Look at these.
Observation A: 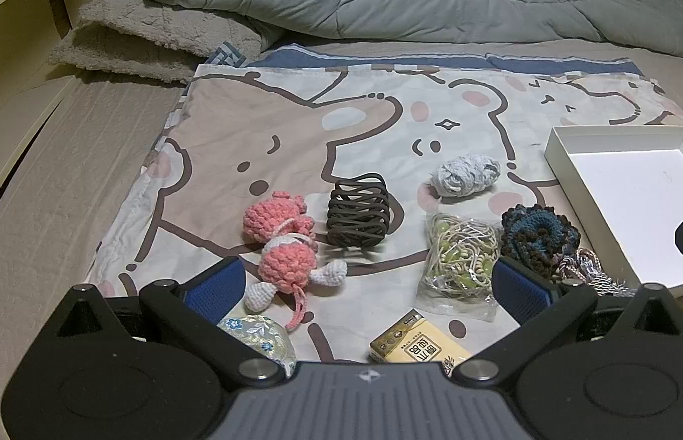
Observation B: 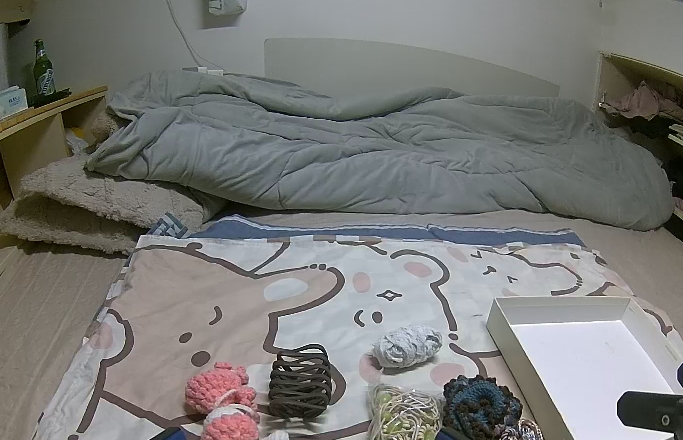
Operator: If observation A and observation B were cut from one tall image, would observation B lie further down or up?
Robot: Up
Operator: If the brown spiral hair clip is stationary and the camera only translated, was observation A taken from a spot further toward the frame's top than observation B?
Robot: No
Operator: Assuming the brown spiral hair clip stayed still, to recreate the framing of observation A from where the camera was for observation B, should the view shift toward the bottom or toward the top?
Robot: Toward the bottom
